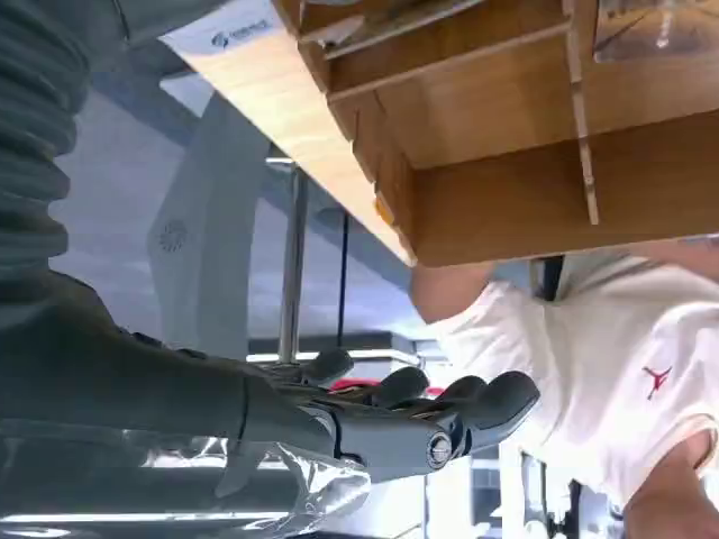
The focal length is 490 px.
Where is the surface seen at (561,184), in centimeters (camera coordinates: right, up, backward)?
(10.9, 4.6, -25.5)

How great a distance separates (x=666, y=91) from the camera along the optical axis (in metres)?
0.23

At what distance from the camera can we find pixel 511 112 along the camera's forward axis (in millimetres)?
255

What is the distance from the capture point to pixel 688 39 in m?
0.21

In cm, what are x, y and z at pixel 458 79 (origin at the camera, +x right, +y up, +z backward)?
(5.1, 9.6, -24.3)

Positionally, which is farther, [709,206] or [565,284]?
[565,284]

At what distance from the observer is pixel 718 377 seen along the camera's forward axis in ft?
2.38

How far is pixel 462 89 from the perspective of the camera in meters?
0.25

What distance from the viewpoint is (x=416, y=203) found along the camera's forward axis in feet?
0.95

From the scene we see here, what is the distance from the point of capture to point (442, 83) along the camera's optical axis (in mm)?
247

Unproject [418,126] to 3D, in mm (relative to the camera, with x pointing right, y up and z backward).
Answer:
(33, 80, -271)

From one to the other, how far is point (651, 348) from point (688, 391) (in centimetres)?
9.5

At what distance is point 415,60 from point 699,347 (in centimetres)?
75.3

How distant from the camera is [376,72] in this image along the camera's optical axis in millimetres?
204

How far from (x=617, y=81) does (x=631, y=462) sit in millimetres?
688

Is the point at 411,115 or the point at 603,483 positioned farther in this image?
the point at 603,483

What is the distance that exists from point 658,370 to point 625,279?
0.15 m

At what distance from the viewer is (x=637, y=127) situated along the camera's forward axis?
25.1 centimetres

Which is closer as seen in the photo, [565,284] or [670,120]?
[670,120]

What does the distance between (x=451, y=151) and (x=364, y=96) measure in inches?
2.59

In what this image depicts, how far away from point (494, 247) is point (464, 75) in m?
0.09
